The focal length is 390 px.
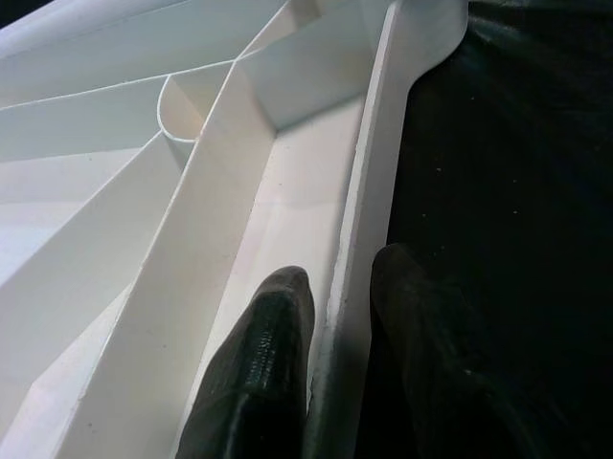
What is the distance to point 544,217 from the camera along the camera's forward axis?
0.11 m

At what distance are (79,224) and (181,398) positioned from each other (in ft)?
0.26

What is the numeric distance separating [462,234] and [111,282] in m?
0.14

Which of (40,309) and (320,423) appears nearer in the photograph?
(320,423)

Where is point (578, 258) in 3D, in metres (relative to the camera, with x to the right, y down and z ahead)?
(0.072, 0.008, 0.103)

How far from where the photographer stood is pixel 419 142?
0.15 m

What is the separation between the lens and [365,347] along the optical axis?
3.87 inches

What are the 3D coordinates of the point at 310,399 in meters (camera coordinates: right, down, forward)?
(0.000, 0.035, 0.080)

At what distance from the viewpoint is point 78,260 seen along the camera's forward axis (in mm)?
149

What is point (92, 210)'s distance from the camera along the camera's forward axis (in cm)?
15.2

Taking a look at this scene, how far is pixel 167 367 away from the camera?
0.378 ft

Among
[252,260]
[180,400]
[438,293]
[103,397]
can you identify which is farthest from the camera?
[252,260]

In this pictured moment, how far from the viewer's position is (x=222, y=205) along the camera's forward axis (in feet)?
0.49

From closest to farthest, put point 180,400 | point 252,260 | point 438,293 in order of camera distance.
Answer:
1. point 438,293
2. point 180,400
3. point 252,260

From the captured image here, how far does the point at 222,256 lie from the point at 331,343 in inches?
2.97

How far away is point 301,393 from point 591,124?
127 mm

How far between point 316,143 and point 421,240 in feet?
0.24

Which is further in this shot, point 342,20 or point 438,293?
point 342,20

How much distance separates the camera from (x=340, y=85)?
0.17m

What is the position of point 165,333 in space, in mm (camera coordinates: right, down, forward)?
(-43, 31, 117)

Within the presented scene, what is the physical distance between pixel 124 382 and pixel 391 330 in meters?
0.07

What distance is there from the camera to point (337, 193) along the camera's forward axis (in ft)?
0.50

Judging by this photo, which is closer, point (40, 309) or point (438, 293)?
point (438, 293)
